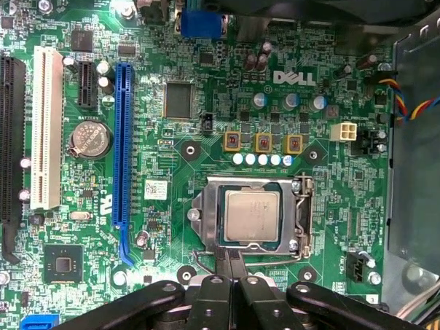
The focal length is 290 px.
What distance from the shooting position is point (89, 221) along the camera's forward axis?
16.6 centimetres

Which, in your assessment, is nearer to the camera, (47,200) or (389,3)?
(389,3)

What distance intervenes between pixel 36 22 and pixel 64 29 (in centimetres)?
1.6

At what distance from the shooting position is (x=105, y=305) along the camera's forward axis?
0.090 m

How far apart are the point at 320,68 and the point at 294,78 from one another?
0.017 m

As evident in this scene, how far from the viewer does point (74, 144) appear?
0.159 metres

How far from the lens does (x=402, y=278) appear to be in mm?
195

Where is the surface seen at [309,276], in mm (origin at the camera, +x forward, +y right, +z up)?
(179, 56, -69)

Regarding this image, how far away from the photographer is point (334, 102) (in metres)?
0.180

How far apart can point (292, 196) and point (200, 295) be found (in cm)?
9.6

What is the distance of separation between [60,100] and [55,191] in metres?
0.051

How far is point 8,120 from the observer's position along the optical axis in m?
0.151

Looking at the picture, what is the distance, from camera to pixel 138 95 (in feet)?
0.553

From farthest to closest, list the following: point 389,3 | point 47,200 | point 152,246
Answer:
point 152,246 → point 47,200 → point 389,3

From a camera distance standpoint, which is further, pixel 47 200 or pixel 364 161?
pixel 364 161

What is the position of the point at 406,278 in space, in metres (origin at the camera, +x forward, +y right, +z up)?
(0.195, 0.126, -0.077)

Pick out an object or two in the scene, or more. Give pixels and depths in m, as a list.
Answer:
- green motherboard [224,119]: 0.173 m
- cpu [252,215]: 0.170 m
- coin battery [89,140]: 0.160 m

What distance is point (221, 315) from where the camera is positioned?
0.084m
